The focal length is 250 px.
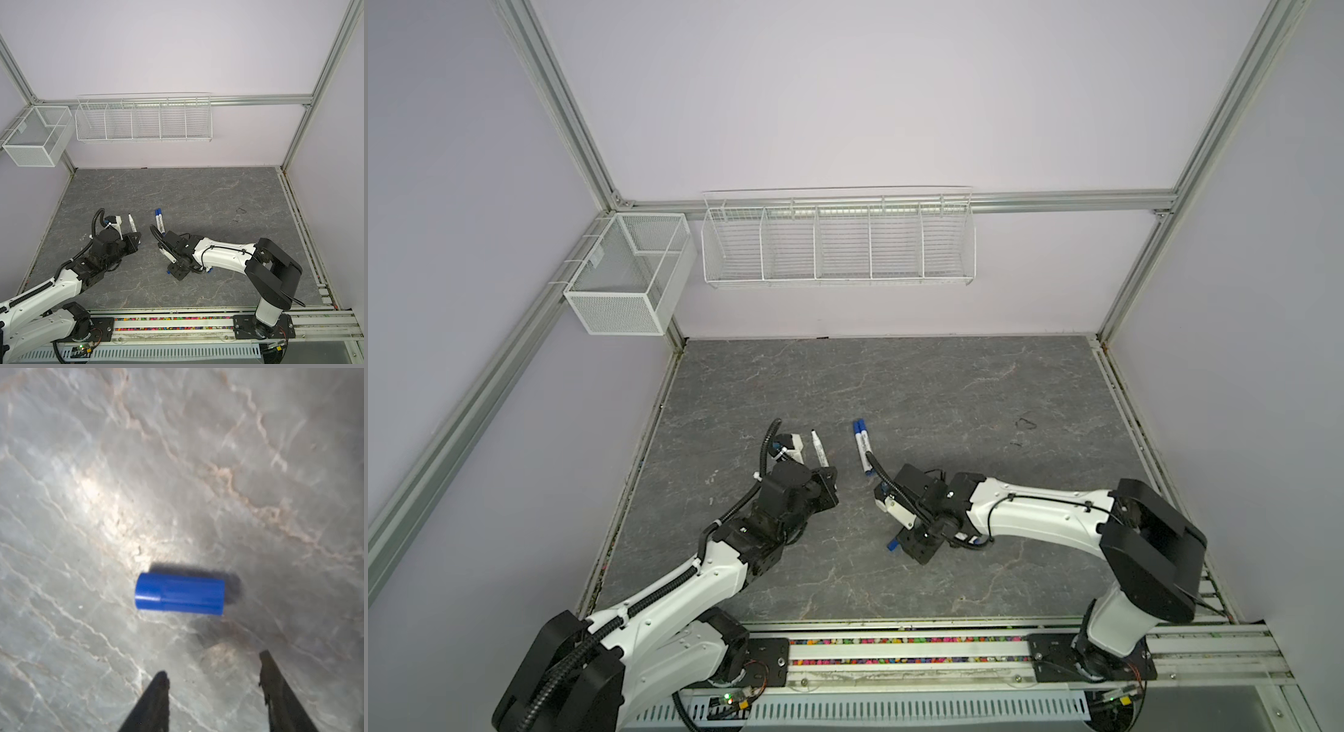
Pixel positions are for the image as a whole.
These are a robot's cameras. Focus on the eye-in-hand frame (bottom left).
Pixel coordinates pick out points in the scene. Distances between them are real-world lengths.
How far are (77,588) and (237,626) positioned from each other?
72 mm

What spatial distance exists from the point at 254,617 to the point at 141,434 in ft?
0.271

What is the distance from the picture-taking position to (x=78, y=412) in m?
0.103

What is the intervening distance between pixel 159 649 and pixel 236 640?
0.035 metres

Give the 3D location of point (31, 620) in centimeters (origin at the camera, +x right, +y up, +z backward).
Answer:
(-6.7, -3.0, -12.9)

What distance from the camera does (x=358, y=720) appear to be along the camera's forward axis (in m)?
0.106

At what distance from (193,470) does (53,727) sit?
0.453 ft

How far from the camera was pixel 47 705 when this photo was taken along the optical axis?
0.139 metres

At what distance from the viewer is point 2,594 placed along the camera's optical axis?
0.129m

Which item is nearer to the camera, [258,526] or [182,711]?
[258,526]

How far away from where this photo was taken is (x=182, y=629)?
11.4 cm

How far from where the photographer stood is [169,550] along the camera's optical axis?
0.107 m

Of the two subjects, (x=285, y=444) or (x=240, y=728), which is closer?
(x=285, y=444)

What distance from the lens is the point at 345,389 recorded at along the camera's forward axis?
8.0 centimetres

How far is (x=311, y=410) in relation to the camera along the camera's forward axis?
84 millimetres

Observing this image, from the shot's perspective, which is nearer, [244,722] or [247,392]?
[247,392]

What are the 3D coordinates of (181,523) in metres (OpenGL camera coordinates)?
(0.000, 0.010, -0.104)
